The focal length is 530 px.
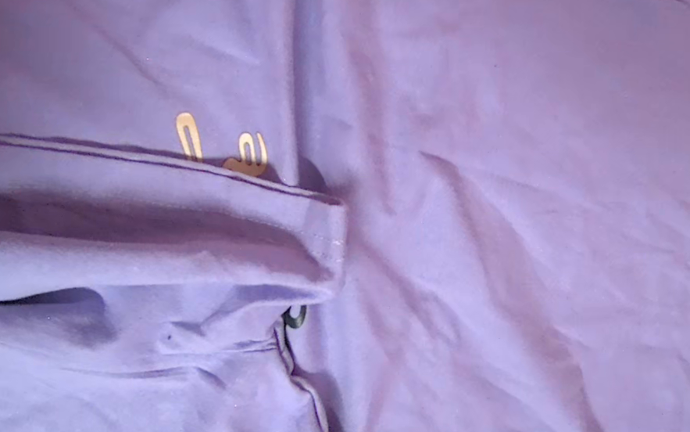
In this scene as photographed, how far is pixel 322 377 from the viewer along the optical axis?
0.842ft

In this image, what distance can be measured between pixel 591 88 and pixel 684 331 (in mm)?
134

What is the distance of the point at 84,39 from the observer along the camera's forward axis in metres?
0.23

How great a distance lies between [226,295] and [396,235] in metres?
0.08

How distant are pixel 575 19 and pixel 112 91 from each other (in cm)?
20.0

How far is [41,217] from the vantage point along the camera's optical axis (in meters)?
0.24

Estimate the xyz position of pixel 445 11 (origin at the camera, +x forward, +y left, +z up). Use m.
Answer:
(0.225, -0.045, 0.083)

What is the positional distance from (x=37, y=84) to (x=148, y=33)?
47mm

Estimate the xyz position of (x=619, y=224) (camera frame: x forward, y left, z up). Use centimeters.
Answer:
(24.6, -13.8, -0.4)

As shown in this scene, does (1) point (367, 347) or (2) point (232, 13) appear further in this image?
(1) point (367, 347)

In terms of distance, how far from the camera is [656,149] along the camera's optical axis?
0.783 ft

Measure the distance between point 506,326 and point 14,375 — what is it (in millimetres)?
220

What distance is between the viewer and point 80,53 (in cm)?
22.6

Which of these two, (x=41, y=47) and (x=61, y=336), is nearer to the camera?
(x=41, y=47)

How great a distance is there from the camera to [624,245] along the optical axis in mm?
248

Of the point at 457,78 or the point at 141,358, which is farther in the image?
the point at 141,358

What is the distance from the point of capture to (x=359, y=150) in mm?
235

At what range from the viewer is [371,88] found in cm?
23.0

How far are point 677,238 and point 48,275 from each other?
0.29m

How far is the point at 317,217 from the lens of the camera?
0.24 meters

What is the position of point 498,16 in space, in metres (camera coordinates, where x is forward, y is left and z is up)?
(0.226, -0.069, 0.083)
